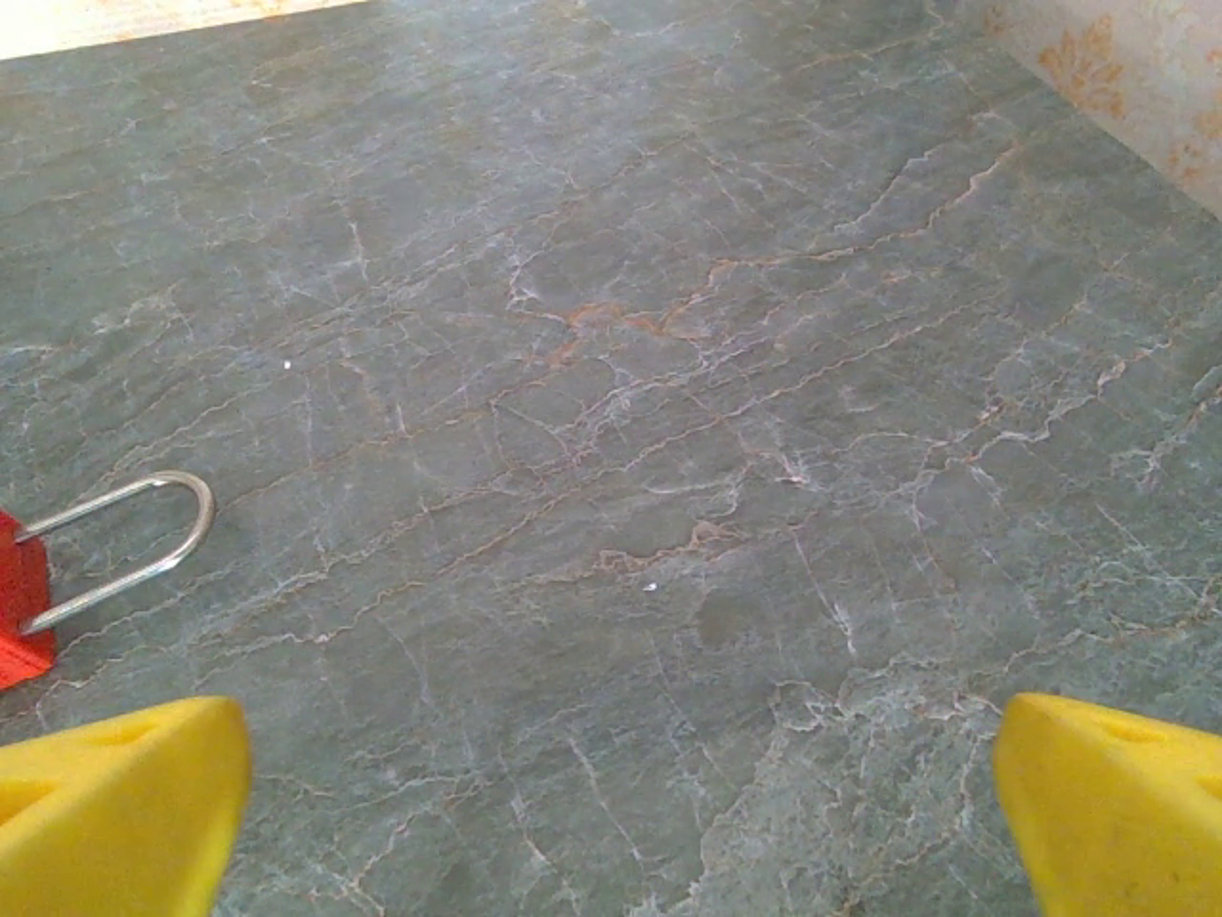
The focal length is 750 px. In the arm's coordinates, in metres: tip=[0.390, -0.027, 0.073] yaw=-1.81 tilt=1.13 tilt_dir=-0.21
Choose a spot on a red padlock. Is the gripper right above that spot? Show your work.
Red padlock: at (27, 616)
Spot straight below the gripper: (644, 835)
Offset right in the image ≈ -0.135 m
Offset up in the image ≈ 0.042 m
Image right, in the arm's axes = (cos(yaw), sin(yaw)) = (cos(-1.81), sin(-1.81)) = (-0.237, -0.972)
Image up, in the arm's axes = (-sin(yaw), cos(yaw)) = (0.972, -0.237)
Move = offset right * image right + offset up * image up = -0.135 * (-0.237, -0.972) + 0.042 * (0.972, -0.237) = (0.073, 0.121) m
Goal = tip + move = (0.390, -0.027) + (0.073, 0.121) = (0.463, 0.094) m
Length of the move = sqrt(0.073^2 + 0.121^2) = 0.141 m
Lined up (within 0.02 m)? 0.141 >= 0.02, so no
